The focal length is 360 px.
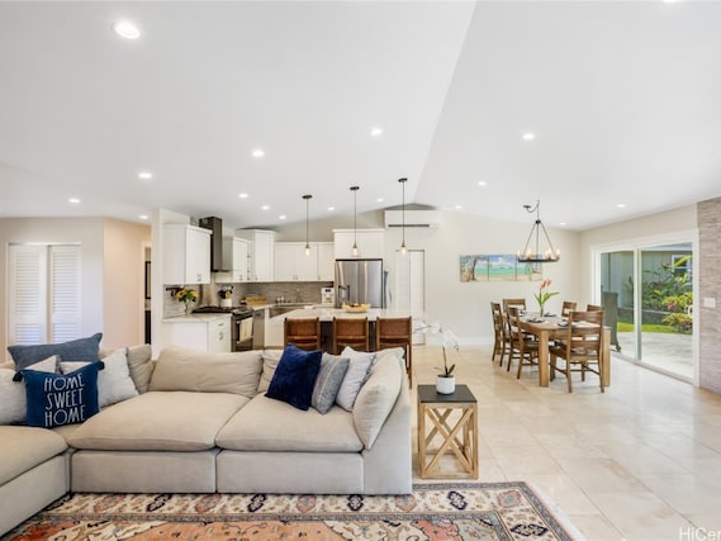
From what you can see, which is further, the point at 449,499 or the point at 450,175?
the point at 450,175

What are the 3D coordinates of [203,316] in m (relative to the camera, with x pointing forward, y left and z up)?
(5.58, 2.39, -0.70)

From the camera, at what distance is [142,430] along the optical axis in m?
2.43

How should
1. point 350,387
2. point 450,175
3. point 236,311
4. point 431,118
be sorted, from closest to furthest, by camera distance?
point 350,387 → point 431,118 → point 450,175 → point 236,311

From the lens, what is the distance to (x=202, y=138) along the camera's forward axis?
3.24m

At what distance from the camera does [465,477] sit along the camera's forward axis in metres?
2.54

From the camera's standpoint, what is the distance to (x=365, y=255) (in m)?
7.39

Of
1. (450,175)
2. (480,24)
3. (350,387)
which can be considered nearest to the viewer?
(480,24)

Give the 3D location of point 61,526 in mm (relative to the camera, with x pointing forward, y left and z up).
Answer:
(2169, 1735, -1491)

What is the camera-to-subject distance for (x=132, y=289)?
646 centimetres

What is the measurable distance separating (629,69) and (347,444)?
303 cm

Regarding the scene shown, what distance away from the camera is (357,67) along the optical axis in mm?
2438

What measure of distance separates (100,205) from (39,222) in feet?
5.61

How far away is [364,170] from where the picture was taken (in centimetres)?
486

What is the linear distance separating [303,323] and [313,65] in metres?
3.07

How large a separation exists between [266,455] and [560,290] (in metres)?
7.15

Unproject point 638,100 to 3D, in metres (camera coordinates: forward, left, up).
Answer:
(2.50, -2.02, 1.24)

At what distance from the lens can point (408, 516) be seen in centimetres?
217

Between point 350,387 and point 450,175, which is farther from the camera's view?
point 450,175

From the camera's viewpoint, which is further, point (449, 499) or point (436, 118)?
point (436, 118)

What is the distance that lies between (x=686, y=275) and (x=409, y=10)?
529cm

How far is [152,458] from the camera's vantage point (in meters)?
2.42

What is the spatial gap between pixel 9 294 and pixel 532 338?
848cm
